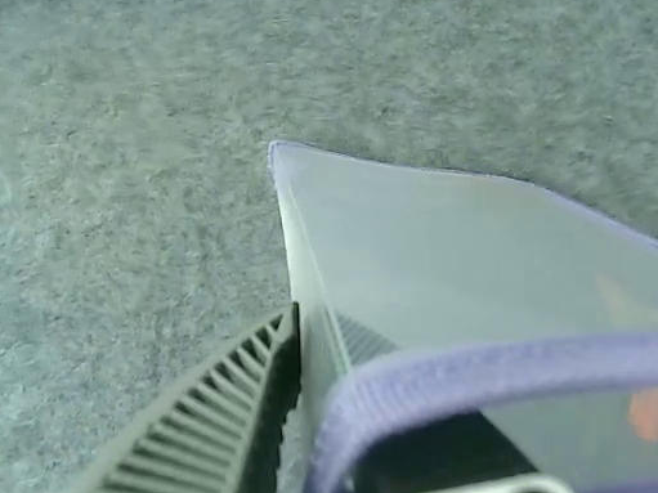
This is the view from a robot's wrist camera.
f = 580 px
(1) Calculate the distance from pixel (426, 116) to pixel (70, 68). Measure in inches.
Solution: 8
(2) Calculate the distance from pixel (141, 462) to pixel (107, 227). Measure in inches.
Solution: 9
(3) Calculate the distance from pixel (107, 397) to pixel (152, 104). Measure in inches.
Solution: 6
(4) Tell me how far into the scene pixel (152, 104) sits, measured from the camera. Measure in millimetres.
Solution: 330
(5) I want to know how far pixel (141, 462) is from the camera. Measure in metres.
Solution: 0.09
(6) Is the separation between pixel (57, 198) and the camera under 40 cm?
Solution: yep
